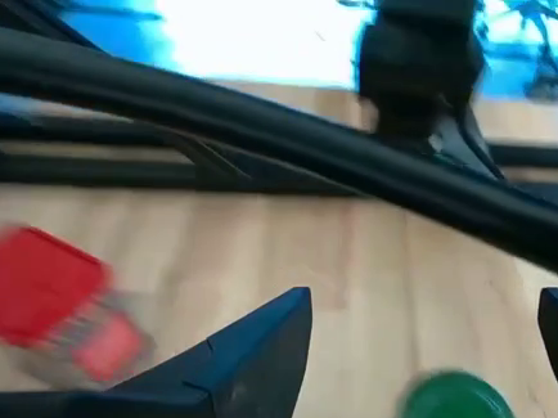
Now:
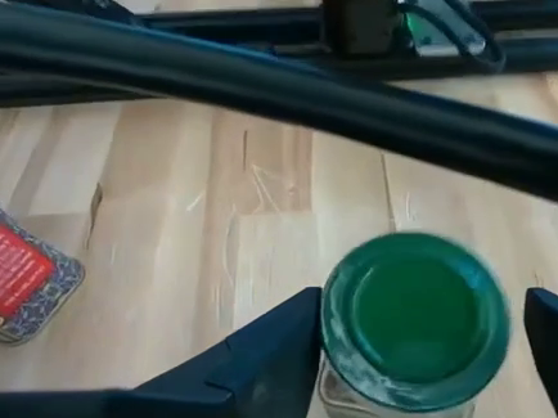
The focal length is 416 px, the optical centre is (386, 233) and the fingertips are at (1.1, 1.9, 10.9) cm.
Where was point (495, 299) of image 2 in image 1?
out of view
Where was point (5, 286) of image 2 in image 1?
[105, 356]
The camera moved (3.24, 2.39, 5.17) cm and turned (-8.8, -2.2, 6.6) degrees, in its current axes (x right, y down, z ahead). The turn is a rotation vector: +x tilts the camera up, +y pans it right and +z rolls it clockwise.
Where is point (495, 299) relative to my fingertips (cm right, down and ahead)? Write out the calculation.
Match in image 1: out of view, so can't triangulate
Estimated depth ≈ 9.9 cm
Right of the camera = (x - centre x) × depth / focal length = (495 - 386) × 9.9 / 416 = 2.6 cm
Down from the camera = (y - centre y) × depth / focal length = (299 - 233) × 9.9 / 416 = 1.6 cm
Offset = (right, down, depth) - fingertips = (2.6, 1.6, 9.9) - (1.1, 1.9, 10.9) = (1.5, -0.3, -1.0) cm
If I closed now, would that point be between the fingertips? yes
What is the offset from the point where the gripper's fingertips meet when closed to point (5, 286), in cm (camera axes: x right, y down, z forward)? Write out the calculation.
Match in image 1: (105, 356)
Lens distortion: small
With the camera's turn undone = (105, 356) rotated by (8.8, 2.2, -6.6) degrees = (149, 315)
Shift in x = 149 - 5 = 144 px
Pixels from centre = 149 - 386 = -237 px
Depth = (focal length × move right - pixels from centre × move ahead) / shift = (416 × 3.24 - (-237) × 5.17) / 144 = (1347.84 - (-1225.29)) / 144 = 2573.13 / 144 = 17.9 cm
Right of the camera ≈ -16.6 cm
Down from the camera ≈ 2.3 cm
Offset = (right, down, depth) - fingertips = (-16.6, 2.3, 17.9) - (1.1, 1.9, 10.9) = (-17.7, 0.4, 7.0) cm
If I closed now, would that point be between the fingertips? no
